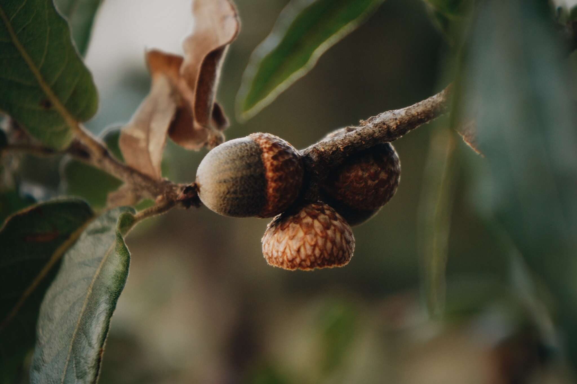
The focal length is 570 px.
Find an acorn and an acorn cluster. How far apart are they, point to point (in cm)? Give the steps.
Acorn: pixel (250, 176), depth ≈ 9.1 cm
Acorn cluster: pixel (284, 200), depth ≈ 9.5 cm
Gap across the image ≈ 0.7 cm
Depth gap = 9.5 − 9.1 = 0.4 cm
Distance = √(gap across the image² + depth gap²) = √(0.7² + 0.4²) = 0.8 cm
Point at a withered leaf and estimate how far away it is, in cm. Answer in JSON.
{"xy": [150, 127], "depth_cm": 11.2}
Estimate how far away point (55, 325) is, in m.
0.099
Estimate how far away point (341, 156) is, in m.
0.096
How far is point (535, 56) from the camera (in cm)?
6.8
